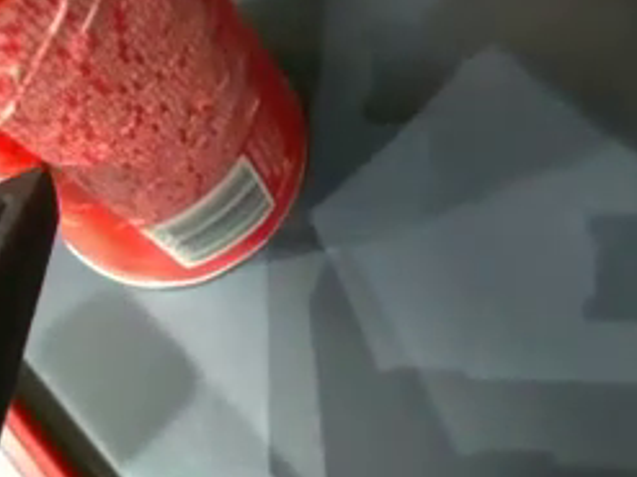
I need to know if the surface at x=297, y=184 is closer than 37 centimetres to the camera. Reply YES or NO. YES.
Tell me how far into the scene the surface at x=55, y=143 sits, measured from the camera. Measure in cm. About 13.2 centimetres.
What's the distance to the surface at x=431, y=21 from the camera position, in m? About 0.235 metres.
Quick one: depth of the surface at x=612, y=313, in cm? About 20.3 centimetres.
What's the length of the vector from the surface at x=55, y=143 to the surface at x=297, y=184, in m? About 0.094 metres.
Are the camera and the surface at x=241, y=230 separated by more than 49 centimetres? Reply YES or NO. NO.
